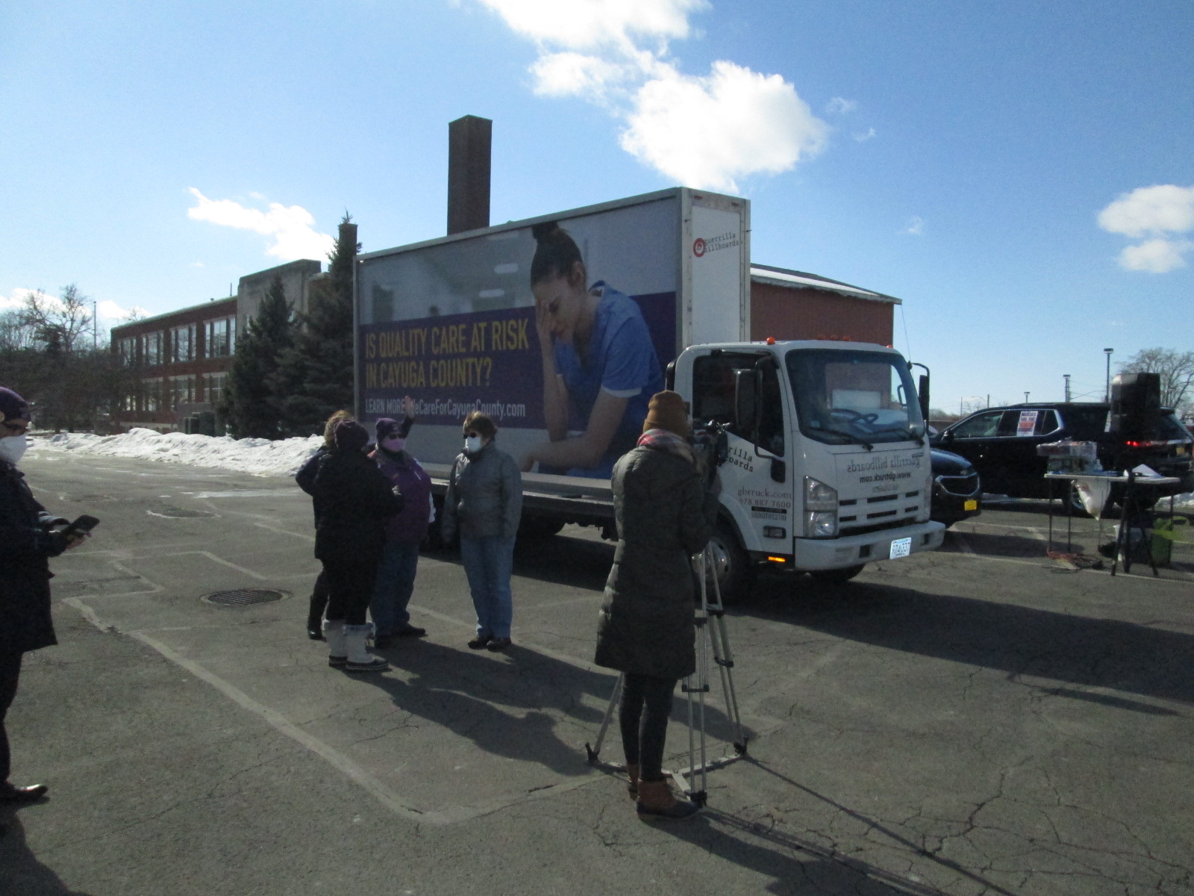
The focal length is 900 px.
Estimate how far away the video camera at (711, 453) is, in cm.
489.1
